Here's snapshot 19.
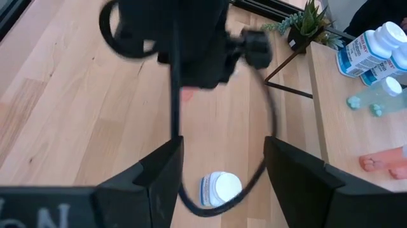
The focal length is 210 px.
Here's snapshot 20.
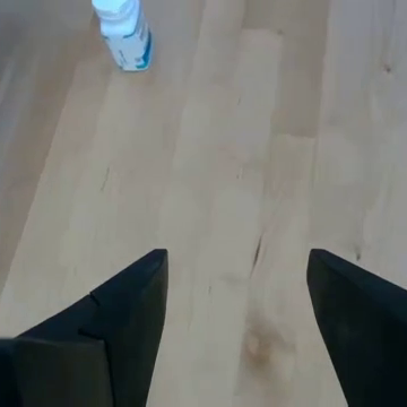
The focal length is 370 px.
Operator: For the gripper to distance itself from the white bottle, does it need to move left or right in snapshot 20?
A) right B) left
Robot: A
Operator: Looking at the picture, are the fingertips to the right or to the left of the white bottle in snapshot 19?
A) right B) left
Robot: B
